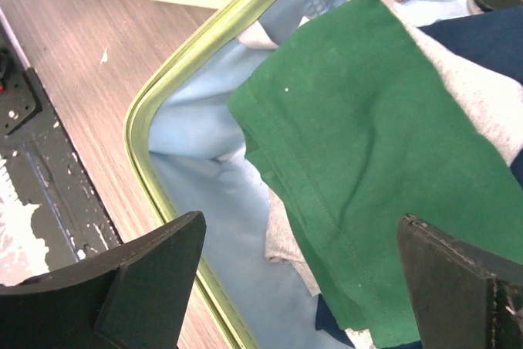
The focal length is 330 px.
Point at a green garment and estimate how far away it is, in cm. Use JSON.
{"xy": [369, 150], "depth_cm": 25.6}
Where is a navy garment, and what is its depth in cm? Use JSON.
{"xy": [495, 38], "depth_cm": 26.8}
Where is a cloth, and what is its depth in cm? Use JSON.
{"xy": [491, 98], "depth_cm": 25.9}
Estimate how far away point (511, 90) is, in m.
0.26
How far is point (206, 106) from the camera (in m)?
0.31
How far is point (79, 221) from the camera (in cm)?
41.7
